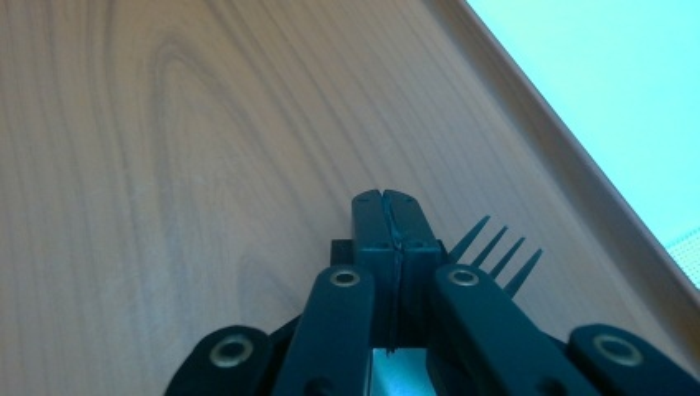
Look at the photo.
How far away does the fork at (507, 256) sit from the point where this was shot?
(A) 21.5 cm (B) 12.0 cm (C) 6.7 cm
B
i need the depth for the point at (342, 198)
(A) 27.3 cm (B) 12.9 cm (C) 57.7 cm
B
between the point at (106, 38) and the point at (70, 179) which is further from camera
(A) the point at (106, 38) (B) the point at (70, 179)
A
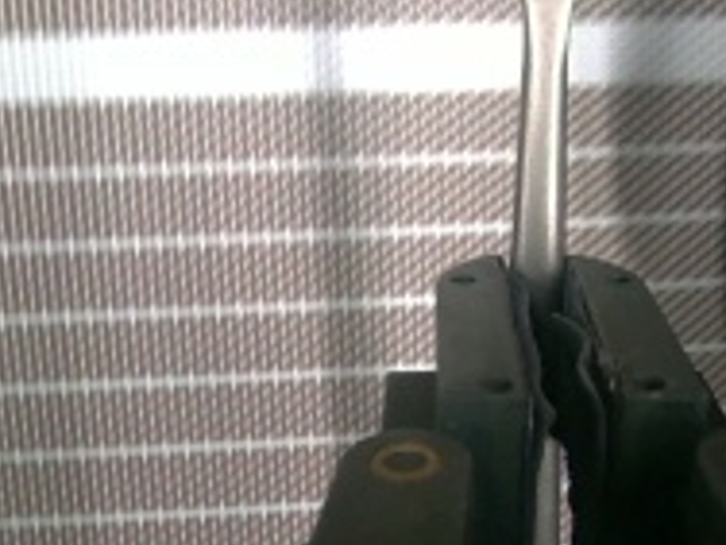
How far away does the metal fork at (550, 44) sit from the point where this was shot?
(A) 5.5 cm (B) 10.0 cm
B
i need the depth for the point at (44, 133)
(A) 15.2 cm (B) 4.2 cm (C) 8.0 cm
A
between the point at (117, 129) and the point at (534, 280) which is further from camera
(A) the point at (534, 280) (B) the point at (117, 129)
B
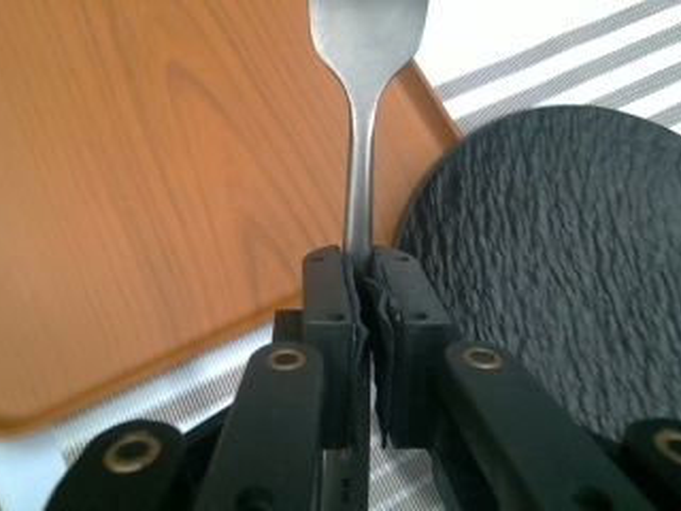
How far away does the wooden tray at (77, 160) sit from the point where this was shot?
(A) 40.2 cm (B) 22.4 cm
B
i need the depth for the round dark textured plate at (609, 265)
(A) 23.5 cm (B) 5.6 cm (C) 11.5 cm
A
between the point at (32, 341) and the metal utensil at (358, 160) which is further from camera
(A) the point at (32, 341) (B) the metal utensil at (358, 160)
A
